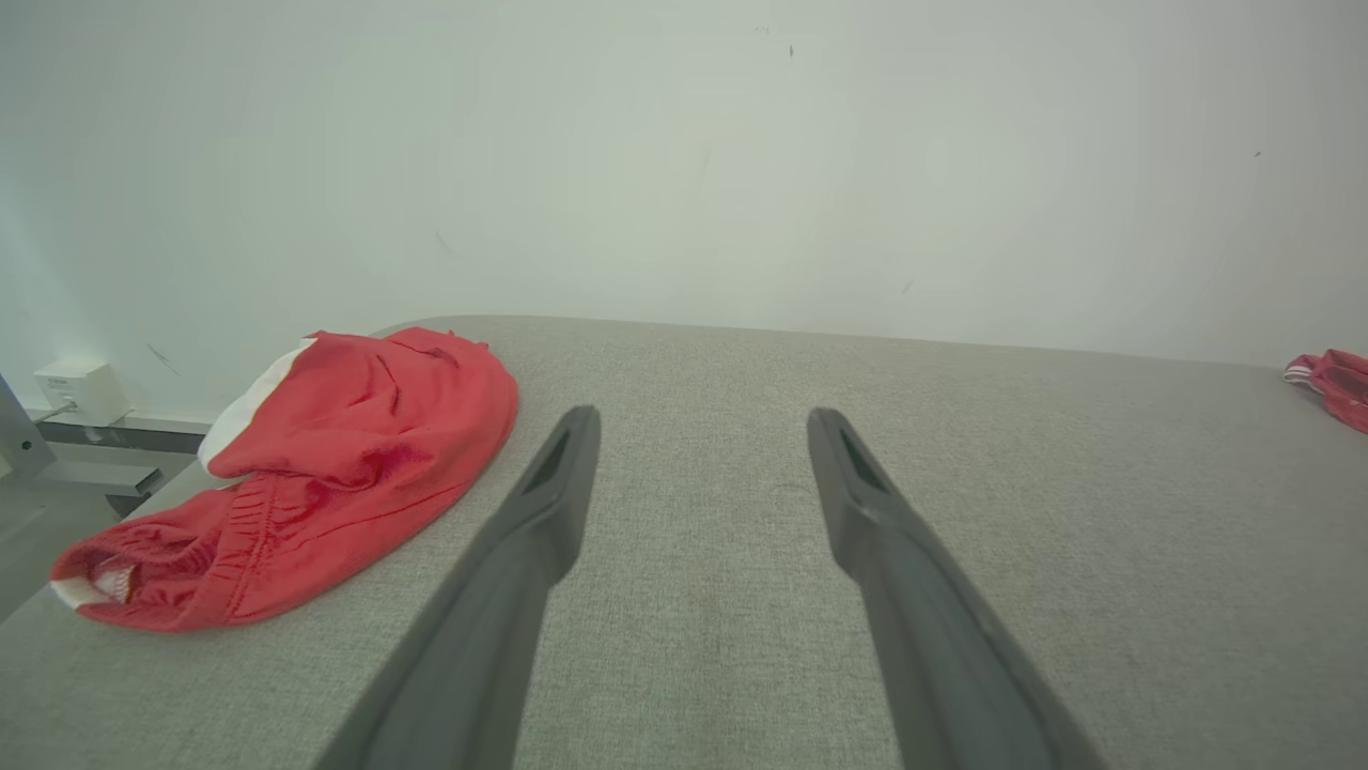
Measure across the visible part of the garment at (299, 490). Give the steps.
Real span ≈ 21.5 cm
Edge pixels: (144, 630), (467, 340)
Span in pixels = √((467 − 144)² + (630 − 340)²) = 434 px
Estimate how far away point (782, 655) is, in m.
0.208
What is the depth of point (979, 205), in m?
0.603
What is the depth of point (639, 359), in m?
0.412
